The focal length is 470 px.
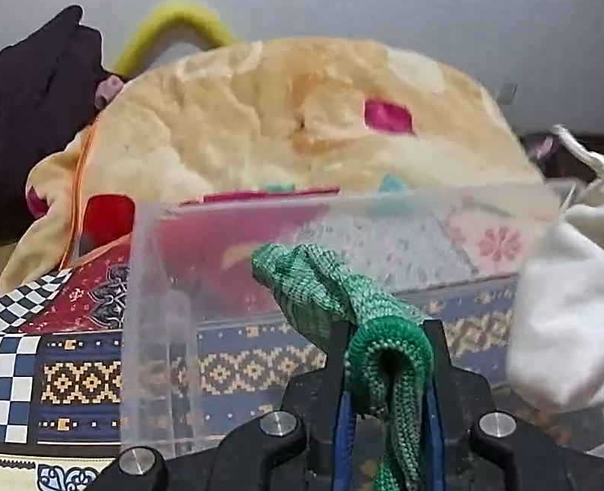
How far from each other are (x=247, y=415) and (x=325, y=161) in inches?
17.84

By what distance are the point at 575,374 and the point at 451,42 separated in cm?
167.0

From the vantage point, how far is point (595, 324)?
0.134m

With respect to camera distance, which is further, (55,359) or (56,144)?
(56,144)

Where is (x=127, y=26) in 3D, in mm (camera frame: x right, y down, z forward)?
(-585, -673, 1296)

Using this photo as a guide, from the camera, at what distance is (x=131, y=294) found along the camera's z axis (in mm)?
174

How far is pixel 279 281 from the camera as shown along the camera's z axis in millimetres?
146

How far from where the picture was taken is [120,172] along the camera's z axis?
586 mm

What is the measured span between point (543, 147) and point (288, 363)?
4.782ft

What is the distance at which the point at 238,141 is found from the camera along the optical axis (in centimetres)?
66.5

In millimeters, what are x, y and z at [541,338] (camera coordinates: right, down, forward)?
(78, 32, 137)

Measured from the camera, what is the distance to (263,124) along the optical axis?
0.687 m

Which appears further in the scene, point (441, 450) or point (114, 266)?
point (114, 266)

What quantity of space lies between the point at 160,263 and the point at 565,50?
2004 mm

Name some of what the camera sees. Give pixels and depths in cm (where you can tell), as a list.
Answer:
- patterned sheet (13, 411): 20.7 cm
- bunched yellow blanket (300, 116): 69.1 cm
- clear plastic bin (164, 305)
- green knitted glove (345, 301)

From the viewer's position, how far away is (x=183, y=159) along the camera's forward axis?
0.641 meters

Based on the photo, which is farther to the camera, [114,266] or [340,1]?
[340,1]

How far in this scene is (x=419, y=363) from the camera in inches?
3.63
